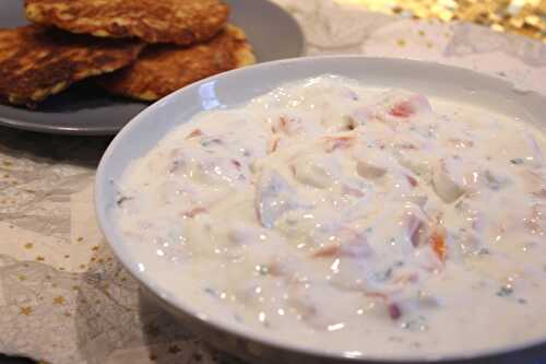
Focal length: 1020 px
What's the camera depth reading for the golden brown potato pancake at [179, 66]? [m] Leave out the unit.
0.576
